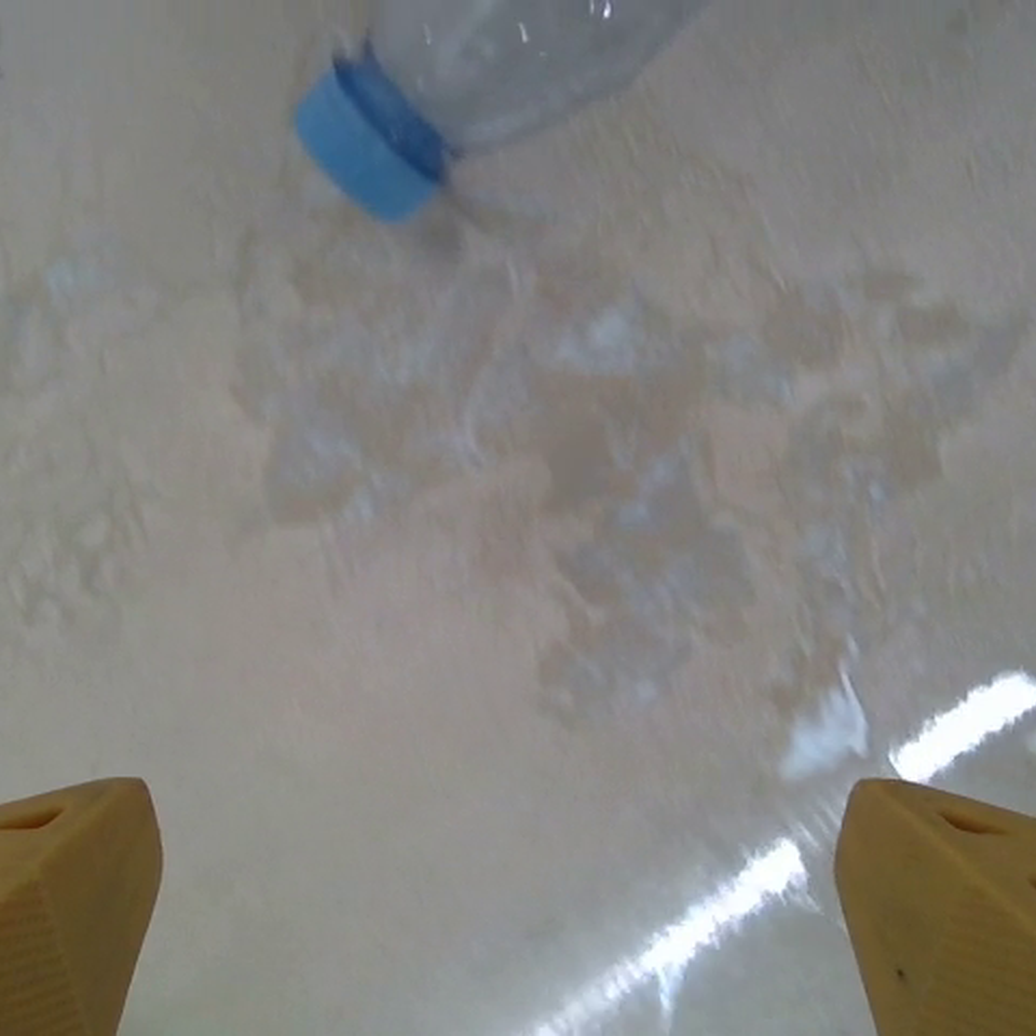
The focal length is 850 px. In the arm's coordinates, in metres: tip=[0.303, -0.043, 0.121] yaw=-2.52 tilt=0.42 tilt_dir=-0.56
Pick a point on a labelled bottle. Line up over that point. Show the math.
Labelled bottle: at (450, 80)
Going straight down, the gripper lands at: (579, 620)
Offset right in the image ≈ -0.030 m
Offset up in the image ≈ 0.123 m
Image right, in the arm's axes = (cos(yaw), sin(yaw)) = (cos(-2.52), sin(-2.52)) = (-0.813, -0.582)
Image up, in the arm's axes = (-sin(yaw), cos(yaw)) = (0.582, -0.813)
Move = offset right × image right + offset up × image up = -0.030 × (-0.813, -0.582) + 0.123 × (0.582, -0.813) = (0.096, -0.083) m
New position = tip + move = (0.303, -0.043) + (0.096, -0.083) = (0.399, -0.126) m
Length of the move = √(0.096² + (-0.083)²) = 0.127 m
Already lined up (within 0.02 m)? 0.127 ≥ 0.02, so no
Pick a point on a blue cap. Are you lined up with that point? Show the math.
Blue cap: at (378, 150)
Going straight down, the gripper lands at: (579, 620)
Offset right in the image ≈ -0.039 m
Offset up in the image ≈ 0.100 m
Image right, in the arm's axes = (cos(yaw), sin(yaw)) = (cos(-2.52), sin(-2.52)) = (-0.813, -0.582)
Image up, in the arm's axes = (-sin(yaw), cos(yaw)) = (0.582, -0.813)
Move = offset right × image right + offset up × image up = -0.039 × (-0.813, -0.582) + 0.100 × (0.582, -0.813) = (0.090, -0.059) m
New position = tip + move = (0.303, -0.043) + (0.090, -0.059) = (0.393, -0.102) m
Length of the move = √(0.090² + (-0.059)²) = 0.108 m
Lined up (within 0.02 m)? 0.108 ≥ 0.02, so no
